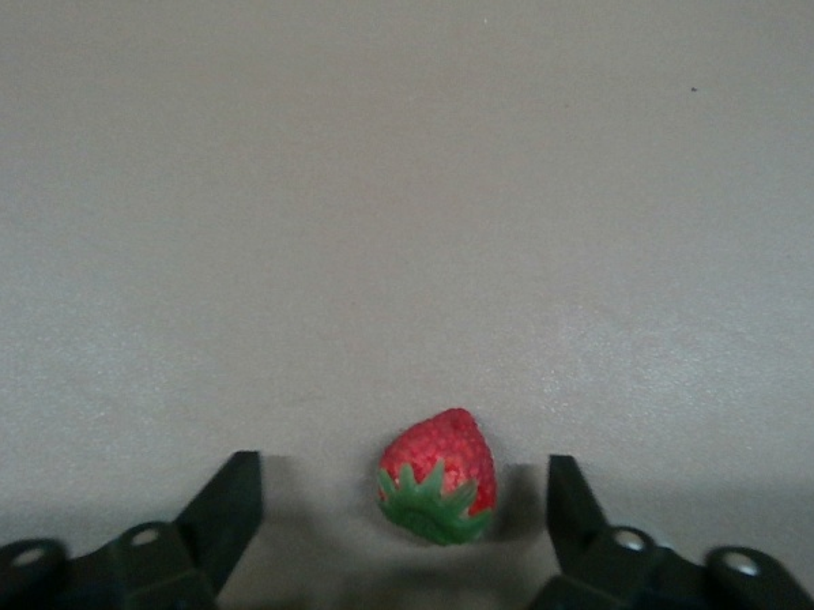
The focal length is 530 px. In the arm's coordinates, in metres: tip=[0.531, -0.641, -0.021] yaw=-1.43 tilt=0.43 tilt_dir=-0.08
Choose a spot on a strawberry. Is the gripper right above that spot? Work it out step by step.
Strawberry: at (437, 478)
Going straight down, the gripper lands at: (406, 488)
Error right in the picture ~ 0.006 m
Error up in the picture ~ 0.003 m
Picture right, in the arm's axes = (cos(yaw), sin(yaw)) = (cos(-1.43), sin(-1.43)) = (0.140, -0.990)
Picture up, in the arm's axes = (-sin(yaw), cos(yaw)) = (0.990, 0.140)
Move = error right * picture right + error up * picture up = 0.006 * (0.140, -0.990) + 0.003 * (0.990, 0.140) = (0.004, -0.006) m
Goal = tip + move = (0.531, -0.641) + (0.004, -0.006) = (0.535, -0.647) m
Length of the move = sqrt(0.004**2 + (-0.006)**2) = 0.007 m
Lined up (within 0.02 m)? 0.007 < 0.02, so yes
